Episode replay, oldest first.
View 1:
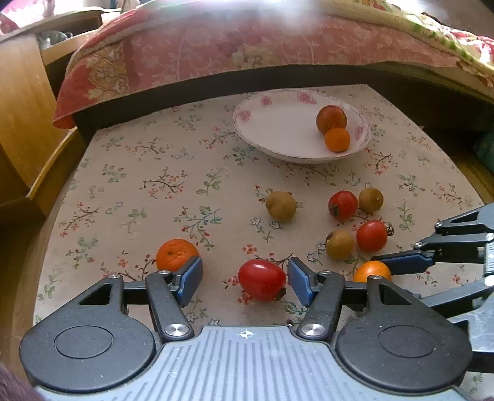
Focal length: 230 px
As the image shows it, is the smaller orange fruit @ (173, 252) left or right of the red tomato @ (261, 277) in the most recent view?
Left
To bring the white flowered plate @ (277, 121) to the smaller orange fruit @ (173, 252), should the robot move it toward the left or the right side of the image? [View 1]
Left
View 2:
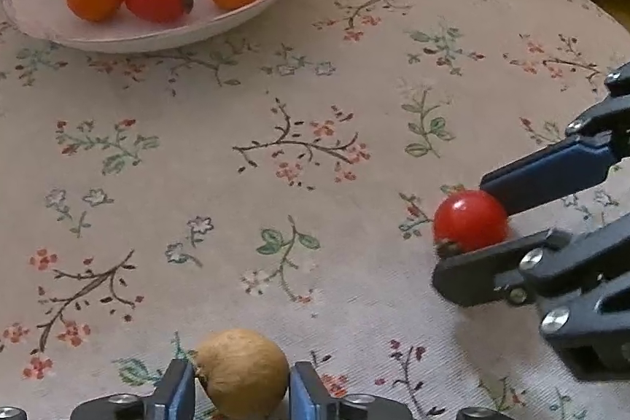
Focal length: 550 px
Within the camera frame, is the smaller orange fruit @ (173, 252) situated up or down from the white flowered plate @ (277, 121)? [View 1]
Down
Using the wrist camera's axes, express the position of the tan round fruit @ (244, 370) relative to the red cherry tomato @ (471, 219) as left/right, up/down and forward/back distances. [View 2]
0.077 m to the left / 0.044 m down / 0.023 m back
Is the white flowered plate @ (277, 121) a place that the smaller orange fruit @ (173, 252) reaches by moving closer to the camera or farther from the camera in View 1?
Farther
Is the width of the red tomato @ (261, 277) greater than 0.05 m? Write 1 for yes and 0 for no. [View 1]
0
